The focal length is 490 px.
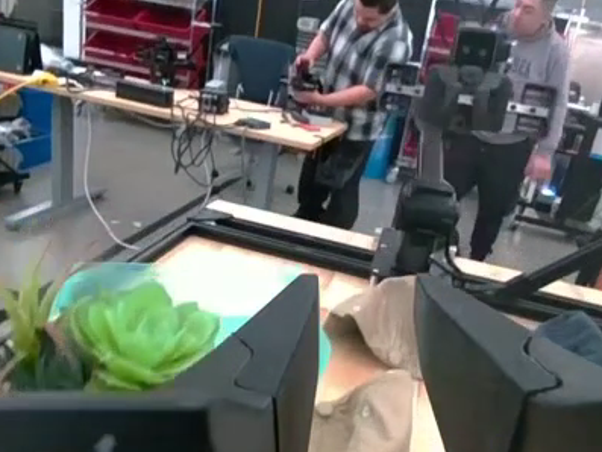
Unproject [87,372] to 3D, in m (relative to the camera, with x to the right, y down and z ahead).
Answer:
(-0.119, 0.081, 0.279)

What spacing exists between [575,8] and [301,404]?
4746mm

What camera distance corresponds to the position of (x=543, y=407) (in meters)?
0.054

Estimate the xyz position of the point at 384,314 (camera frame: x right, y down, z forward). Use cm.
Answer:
(10.0, 10.6, 58.5)

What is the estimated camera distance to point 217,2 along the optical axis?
4527 millimetres

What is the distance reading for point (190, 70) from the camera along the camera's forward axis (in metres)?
2.926

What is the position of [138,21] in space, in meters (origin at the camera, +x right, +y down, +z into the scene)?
(-1.513, -1.908, 4.596)

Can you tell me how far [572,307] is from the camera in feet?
2.454

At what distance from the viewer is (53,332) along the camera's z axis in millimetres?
281

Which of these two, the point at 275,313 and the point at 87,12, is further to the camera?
the point at 87,12

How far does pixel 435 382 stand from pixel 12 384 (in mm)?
267

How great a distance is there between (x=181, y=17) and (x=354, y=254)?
4418 mm

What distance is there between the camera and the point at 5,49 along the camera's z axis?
2459mm

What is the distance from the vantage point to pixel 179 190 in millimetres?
3471

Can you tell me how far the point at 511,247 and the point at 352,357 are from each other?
3090 mm

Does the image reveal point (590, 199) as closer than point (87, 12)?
Yes

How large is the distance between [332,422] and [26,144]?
3.277 metres

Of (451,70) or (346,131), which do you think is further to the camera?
(346,131)

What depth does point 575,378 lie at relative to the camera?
5.9 cm

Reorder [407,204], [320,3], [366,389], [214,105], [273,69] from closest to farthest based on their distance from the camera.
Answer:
[366,389] < [407,204] < [214,105] < [273,69] < [320,3]

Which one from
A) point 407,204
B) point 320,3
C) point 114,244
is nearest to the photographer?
point 407,204

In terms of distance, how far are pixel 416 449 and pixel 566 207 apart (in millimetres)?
3707

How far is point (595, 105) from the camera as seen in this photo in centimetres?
357.5
